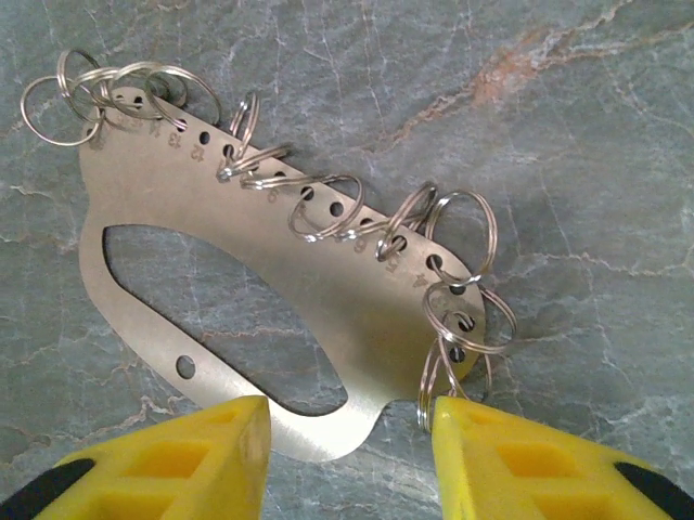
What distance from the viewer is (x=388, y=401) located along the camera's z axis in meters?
0.115

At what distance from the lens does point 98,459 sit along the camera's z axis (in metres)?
0.065

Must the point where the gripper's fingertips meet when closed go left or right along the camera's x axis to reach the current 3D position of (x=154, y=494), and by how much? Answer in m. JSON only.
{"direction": "left", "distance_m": 0.028}

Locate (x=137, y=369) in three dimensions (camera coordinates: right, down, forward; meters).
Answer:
(-0.075, 0.040, 0.147)

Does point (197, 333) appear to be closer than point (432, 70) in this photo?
No

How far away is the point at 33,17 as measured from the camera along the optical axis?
0.159 meters

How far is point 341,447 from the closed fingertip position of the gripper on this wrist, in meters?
0.034

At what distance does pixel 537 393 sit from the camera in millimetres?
102

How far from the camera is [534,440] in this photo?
0.233 feet

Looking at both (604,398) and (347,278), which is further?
(347,278)

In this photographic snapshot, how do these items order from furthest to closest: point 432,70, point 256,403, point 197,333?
1. point 197,333
2. point 432,70
3. point 256,403

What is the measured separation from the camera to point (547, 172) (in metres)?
0.100

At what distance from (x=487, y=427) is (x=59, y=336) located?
0.527ft

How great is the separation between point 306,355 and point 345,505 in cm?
4.4

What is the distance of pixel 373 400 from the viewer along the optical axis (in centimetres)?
11.7

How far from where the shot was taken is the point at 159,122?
0.456 feet

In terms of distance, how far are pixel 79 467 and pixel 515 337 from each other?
9.1 cm

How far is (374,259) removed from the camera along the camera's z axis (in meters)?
0.115

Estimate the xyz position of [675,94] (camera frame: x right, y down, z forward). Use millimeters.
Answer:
(70, -35, 91)

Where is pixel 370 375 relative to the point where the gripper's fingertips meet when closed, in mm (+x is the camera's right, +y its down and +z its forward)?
(5, -2, 23)

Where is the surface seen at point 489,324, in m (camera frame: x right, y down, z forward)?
(0.035, 0.017, 0.106)

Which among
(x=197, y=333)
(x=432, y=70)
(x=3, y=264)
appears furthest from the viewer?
(x=3, y=264)

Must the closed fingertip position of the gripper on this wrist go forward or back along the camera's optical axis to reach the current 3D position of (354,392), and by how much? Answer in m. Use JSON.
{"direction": "forward", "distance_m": 0.025}

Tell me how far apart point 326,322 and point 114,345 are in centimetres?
8.4

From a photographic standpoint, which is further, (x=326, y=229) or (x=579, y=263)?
(x=326, y=229)

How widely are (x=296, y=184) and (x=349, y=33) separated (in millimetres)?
44

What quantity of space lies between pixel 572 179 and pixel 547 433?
58 mm
